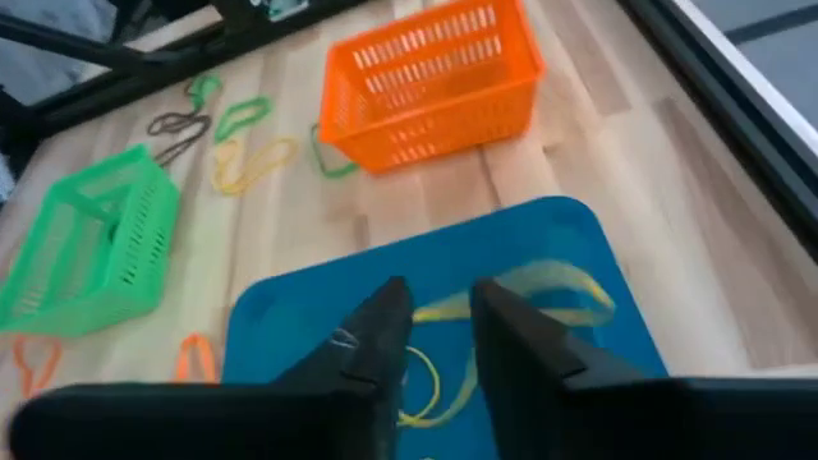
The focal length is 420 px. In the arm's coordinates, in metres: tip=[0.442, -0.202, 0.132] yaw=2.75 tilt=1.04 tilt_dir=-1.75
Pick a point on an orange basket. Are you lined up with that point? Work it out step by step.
Orange basket: pixel (428, 82)
Spot straight below the gripper: (513, 413)
Error right in the picture ≈ -0.030 m
Error up in the picture ≈ 0.264 m
Picture right, in the arm's axes = (cos(yaw), sin(yaw)) = (cos(2.75), sin(2.75)) = (-0.924, 0.382)
Picture up, in the arm's axes = (-sin(yaw), cos(yaw)) = (-0.382, -0.924)
Move = error right × picture right + error up × picture up = -0.030 × (-0.924, 0.382) + 0.264 × (-0.382, -0.924) = (-0.073, -0.255) m
Target = tip + move = (0.442, -0.202) + (-0.073, -0.255) = (0.369, -0.457) m
Length of the move = √((-0.073)² + (-0.255)²) = 0.265 m
Lined up (within 0.02 m)? 0.265 ≥ 0.02, so no
